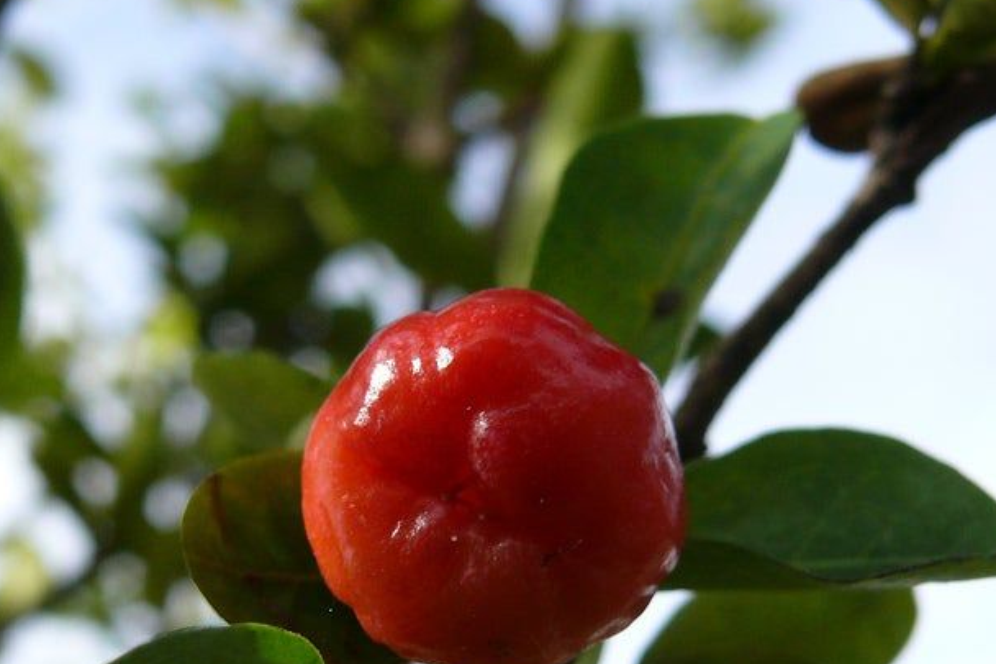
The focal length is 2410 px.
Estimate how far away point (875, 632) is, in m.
0.16
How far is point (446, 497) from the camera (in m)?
0.13
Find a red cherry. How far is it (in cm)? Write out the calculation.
Pixel: (495, 486)
Edges: (431, 663), (559, 304)
Apparent size = sqrt((559 - 431)^2 + (663 - 304)^2) = 381 px
Actual size: about 2.1 cm
Depth = focal length * actual size / apparent size = 2410 * 2.1 / 381 = 13.3 cm
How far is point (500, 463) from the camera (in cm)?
13.2
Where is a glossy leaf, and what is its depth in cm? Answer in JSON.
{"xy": [839, 517], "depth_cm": 14.3}
